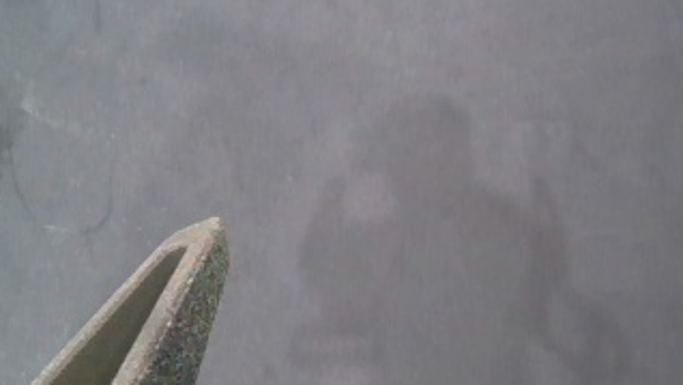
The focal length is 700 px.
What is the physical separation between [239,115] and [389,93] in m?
0.077

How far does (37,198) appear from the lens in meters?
0.346

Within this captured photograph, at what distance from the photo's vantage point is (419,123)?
1.199 feet

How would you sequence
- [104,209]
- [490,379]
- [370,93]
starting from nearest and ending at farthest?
[490,379], [104,209], [370,93]

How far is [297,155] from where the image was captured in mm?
357

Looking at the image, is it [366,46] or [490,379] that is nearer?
[490,379]

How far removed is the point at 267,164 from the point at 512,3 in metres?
0.163

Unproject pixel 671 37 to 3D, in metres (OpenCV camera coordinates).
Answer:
(0.188, -0.088, 0.388)

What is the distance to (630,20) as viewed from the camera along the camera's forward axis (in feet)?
1.282

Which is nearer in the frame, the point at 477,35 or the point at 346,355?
the point at 346,355

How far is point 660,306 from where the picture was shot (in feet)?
1.103

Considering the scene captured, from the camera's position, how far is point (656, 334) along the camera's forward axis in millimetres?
331

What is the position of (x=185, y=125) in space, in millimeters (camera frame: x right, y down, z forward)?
(-75, -32, 361)

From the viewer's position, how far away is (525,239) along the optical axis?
1.135 feet

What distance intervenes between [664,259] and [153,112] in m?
0.269

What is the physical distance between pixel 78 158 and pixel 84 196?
2.0cm

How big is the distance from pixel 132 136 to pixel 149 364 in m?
0.280

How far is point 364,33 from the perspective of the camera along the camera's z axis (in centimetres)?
38.1

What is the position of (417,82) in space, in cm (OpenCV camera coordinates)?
(4.1, -5.7, 37.3)

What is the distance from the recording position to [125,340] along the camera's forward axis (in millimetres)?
100

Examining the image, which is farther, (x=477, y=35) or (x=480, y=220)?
(x=477, y=35)

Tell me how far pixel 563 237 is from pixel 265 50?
0.593 ft

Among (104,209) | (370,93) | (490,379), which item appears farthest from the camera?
(370,93)
